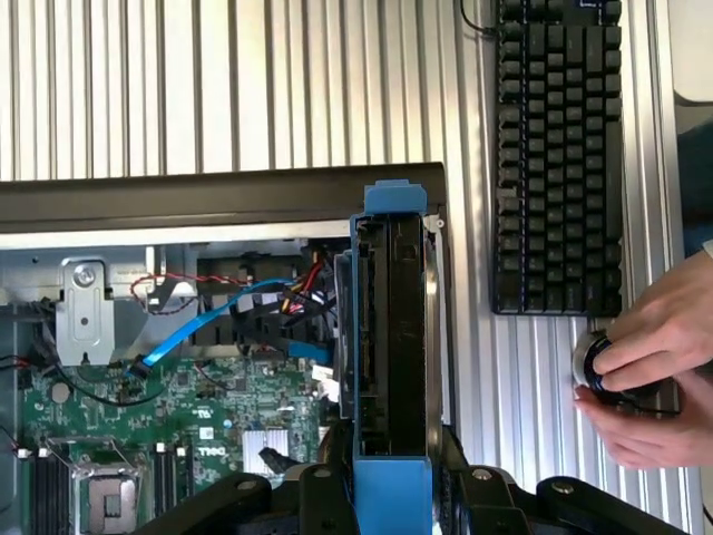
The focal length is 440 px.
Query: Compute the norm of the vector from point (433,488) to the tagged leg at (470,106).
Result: Can't see any tagged leg
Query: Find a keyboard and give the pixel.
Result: (558,156)
